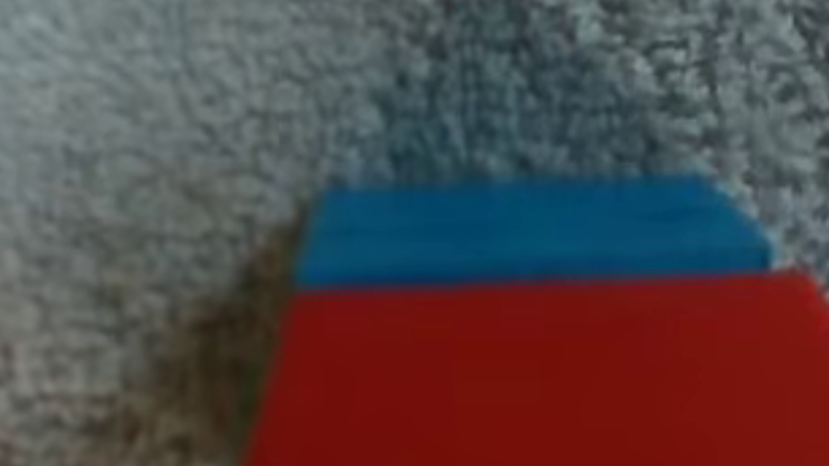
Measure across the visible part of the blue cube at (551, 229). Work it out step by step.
True size: about 3.8 cm
Edges: (305, 239), (755, 222)
Apparent size = sqrt((755 - 305)^2 + (239 - 222)^2) = 450 px
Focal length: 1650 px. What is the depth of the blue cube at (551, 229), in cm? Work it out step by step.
Depth = focal length * true size / apparent size = 1650 * 3.8 / 450 = 13.9 cm
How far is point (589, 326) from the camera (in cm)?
10.9
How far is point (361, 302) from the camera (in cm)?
11.5
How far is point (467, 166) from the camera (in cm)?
17.2
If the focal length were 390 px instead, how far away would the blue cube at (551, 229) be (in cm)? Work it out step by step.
Depth = focal length * true size / apparent size = 390 * 3.8 / 450 = 3.3 cm
